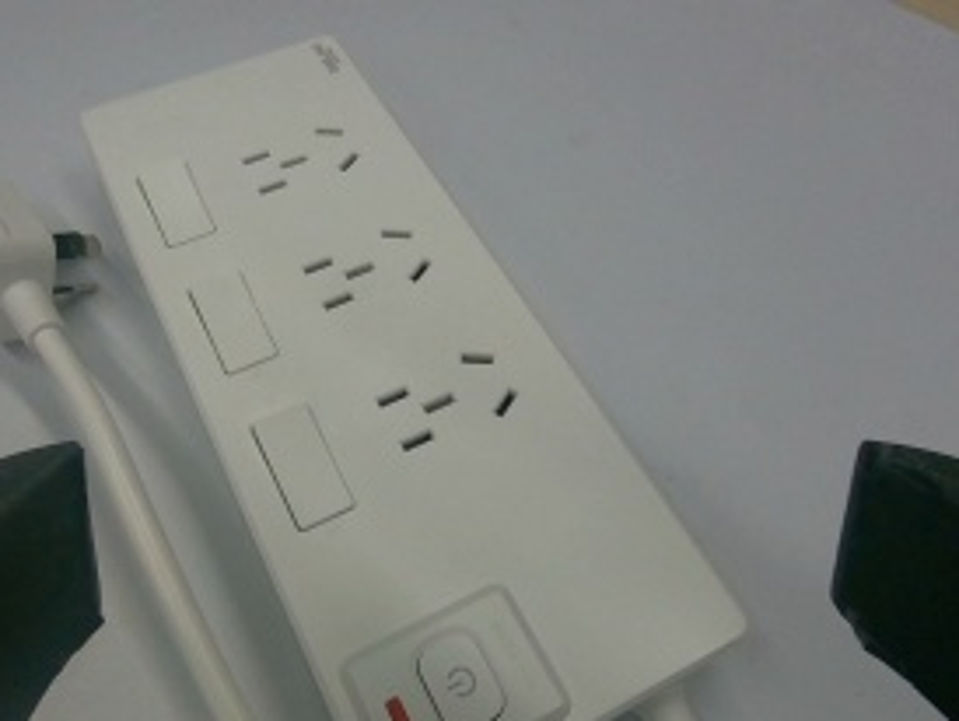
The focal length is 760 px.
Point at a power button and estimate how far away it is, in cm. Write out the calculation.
Pixel: (456, 673)
Endpoints: (432, 695), (489, 667)
Size in pixels = √((489 - 432)² + (695 - 667)²) = 64 px
Physical size ≈ 1.2 cm
Depth = focal length × physical size / size in pixels = 760 × 1.2 / 64 = 14.2 cm
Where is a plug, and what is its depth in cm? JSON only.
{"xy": [1, 250], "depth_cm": 18.8}
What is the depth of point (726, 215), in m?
0.240
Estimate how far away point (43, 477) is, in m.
0.079
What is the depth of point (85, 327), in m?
0.220
